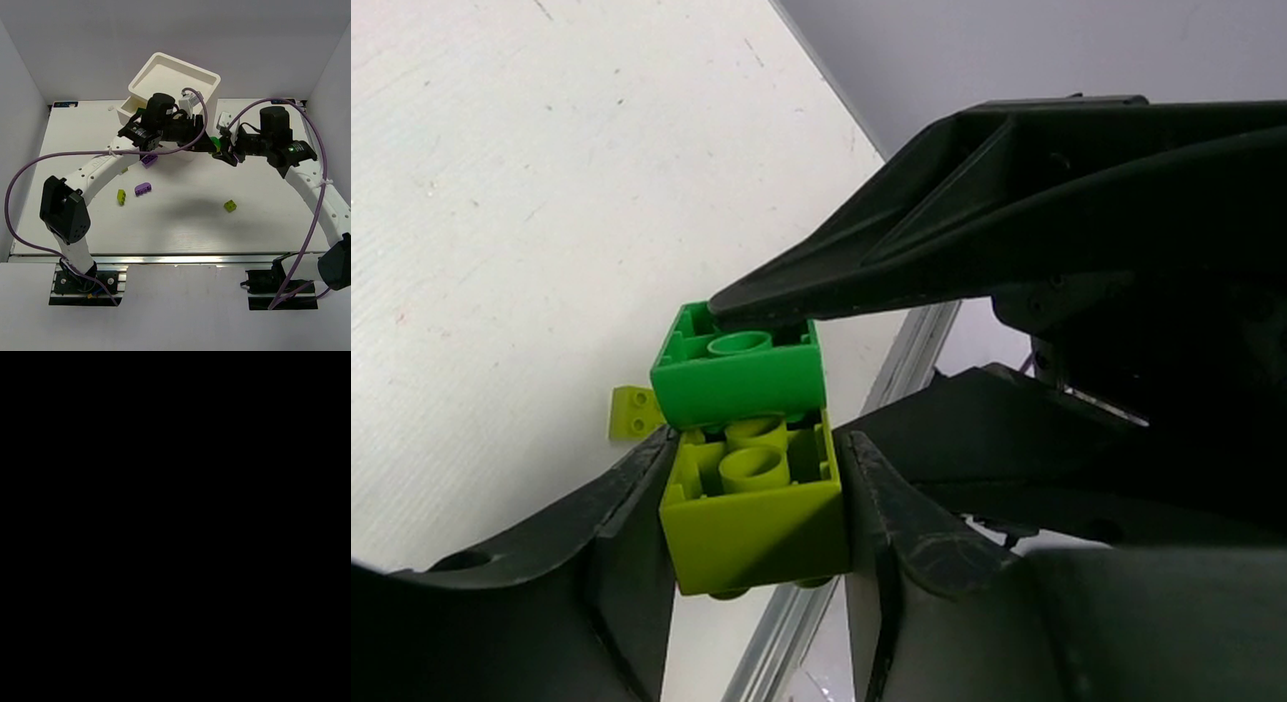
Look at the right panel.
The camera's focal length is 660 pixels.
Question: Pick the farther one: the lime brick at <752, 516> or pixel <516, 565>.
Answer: the lime brick at <752, 516>

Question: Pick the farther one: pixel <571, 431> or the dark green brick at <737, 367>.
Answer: pixel <571, 431>

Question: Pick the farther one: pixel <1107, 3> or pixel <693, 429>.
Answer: pixel <1107, 3>

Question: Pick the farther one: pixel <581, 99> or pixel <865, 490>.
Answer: pixel <581, 99>

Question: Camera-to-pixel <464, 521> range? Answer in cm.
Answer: approximately 33.0 cm

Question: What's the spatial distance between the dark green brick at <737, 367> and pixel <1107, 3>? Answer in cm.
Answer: approximately 52.9 cm

